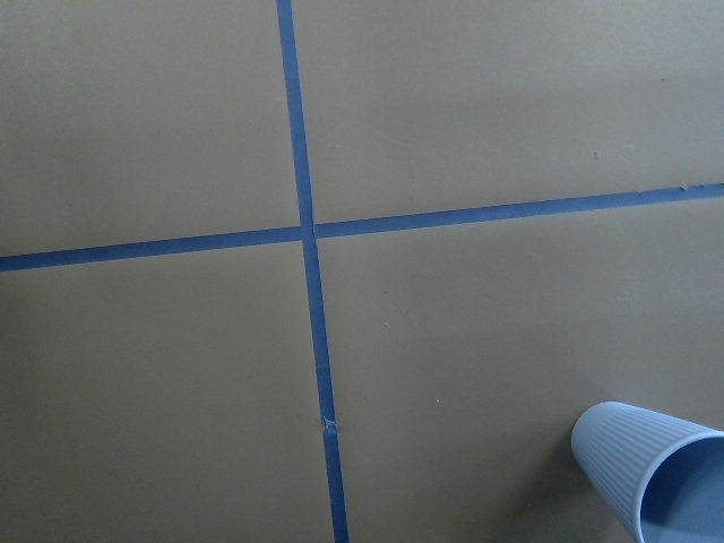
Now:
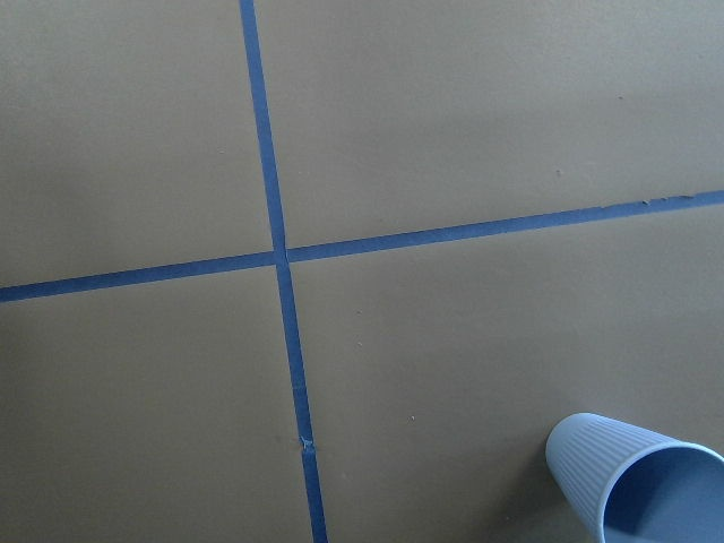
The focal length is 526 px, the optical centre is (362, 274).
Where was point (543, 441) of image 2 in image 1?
[569, 429]
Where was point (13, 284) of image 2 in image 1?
[30, 251]
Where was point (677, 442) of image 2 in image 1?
[717, 433]
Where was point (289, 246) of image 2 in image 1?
[316, 221]
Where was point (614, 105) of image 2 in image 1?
[656, 87]
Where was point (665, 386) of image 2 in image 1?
[696, 377]
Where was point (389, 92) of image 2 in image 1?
[425, 64]
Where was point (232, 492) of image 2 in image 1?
[251, 471]
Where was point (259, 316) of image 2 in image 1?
[284, 292]
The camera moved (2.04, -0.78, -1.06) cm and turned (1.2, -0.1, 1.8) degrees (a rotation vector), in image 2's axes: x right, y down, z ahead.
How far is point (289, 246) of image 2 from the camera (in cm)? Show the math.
Same point in image 1: (316, 221)
Lens distortion: small
With the camera's turn undone = (316, 221) rotated by (-1.2, 0.1, -1.8) degrees = (316, 234)
Parallax in x = 316 - 289 = 27 px
Pixels from centre = 316 - 362 = -46 px
Depth = (focal length * move right - pixels from centre * move ahead) / parallax = (526 * 2.04 - (-46) * (-1.06)) / 27 = (1073.04 - 48.76) / 27 = 1024.28 / 27 = 37.9 cm
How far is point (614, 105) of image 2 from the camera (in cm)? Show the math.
Same point in image 1: (656, 87)
Lens distortion: small
With the camera's turn undone = (656, 87) rotated by (-1.2, 0.1, -1.8) degrees = (649, 90)
Parallax in x = 649 - 614 = 35 px
Pixels from centre = 649 - 362 = 287 px
Depth = (focal length * move right - pixels from centre * move ahead) / parallax = (526 * 2.04 - 287 * (-1.06)) / 35 = (1073.04 - (-304.22)) / 35 = 1377.26 / 35 = 39.4 cm
